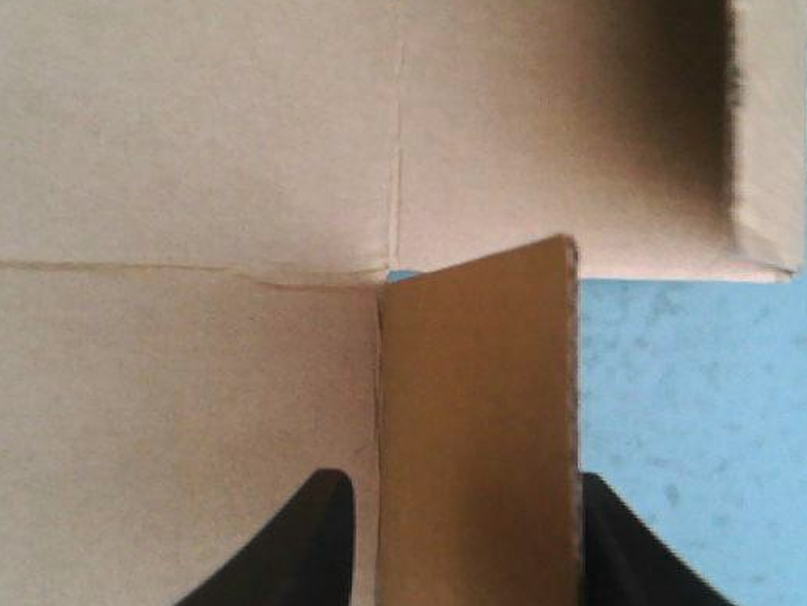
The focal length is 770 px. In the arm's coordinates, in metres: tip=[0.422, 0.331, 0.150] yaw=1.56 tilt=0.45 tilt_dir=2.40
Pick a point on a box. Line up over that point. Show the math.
Box: at (197, 170)
Spot straight below the gripper: (457, 526)
Gap right in the picture ~ -0.039 m
Gap up in the picture ~ 0.062 m
Picture right, in the arm's axes = (cos(yaw), sin(yaw)) = (cos(1.56), sin(1.56)) = (0.011, 1.000)
Picture up, in the arm's axes = (-sin(yaw), cos(yaw)) = (-1.000, 0.011)
Move = gap right * picture right + gap up * picture up = -0.039 * (0.011, 1.000) + 0.062 * (-1.000, 0.011) = (-0.062, -0.038) m
Target = tip + move = (0.422, 0.331) + (-0.062, -0.038) = (0.360, 0.293) m
Distance to move = sqrt((-0.062)**2 + (-0.038)**2) = 0.073 m
Lined up already (within 0.02 m)? 0.073 >= 0.02, so no
